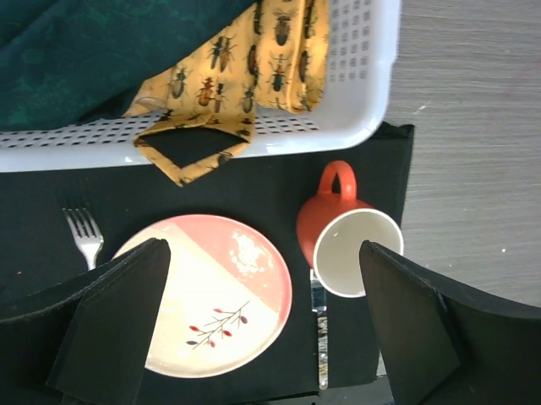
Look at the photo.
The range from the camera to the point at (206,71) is 0.27 meters.
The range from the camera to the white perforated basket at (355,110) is 0.26 meters.
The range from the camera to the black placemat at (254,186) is 0.36 meters.
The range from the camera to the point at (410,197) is 0.40 meters.
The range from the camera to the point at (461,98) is 0.37 meters.
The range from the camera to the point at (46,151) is 0.22 meters.
